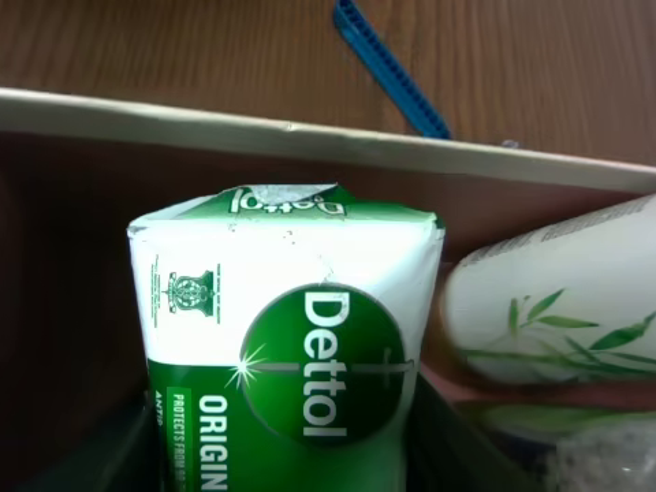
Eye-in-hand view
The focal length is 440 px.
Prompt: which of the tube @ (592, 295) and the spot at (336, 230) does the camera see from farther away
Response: tube @ (592, 295)

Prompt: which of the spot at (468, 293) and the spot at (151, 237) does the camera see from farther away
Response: spot at (468, 293)

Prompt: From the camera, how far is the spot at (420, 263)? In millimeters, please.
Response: 75

